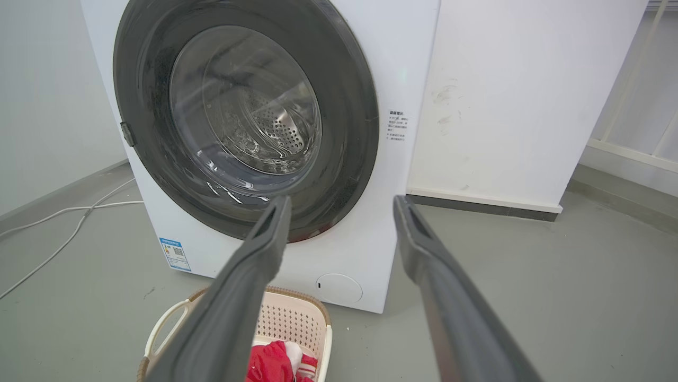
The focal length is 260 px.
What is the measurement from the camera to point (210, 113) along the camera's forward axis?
1.738ft

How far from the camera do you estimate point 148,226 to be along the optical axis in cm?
95.5

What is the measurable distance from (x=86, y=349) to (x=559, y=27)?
1.524 metres

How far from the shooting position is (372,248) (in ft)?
1.797

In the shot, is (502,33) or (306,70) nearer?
(306,70)

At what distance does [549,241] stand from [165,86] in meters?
1.251

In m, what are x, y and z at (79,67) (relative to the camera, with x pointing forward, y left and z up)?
(0.997, 1.026, 0.488)

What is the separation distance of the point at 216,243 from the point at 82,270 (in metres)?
0.505

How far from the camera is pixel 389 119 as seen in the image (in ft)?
1.358

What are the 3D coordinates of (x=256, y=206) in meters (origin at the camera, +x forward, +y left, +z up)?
(0.540, 0.166, -0.034)

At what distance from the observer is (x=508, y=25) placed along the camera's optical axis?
77.5cm

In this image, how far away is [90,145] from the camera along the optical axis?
1.101 meters

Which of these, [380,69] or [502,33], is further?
[502,33]

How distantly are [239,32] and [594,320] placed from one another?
1.066 m

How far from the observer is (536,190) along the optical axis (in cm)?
99.3

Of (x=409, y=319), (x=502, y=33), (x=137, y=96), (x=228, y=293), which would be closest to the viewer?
(x=228, y=293)

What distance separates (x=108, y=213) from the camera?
1016 millimetres

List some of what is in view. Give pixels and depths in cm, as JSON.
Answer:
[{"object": "white wall", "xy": [530, 95], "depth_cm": 85.1}, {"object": "door", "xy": [349, 106], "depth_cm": 38.7}]
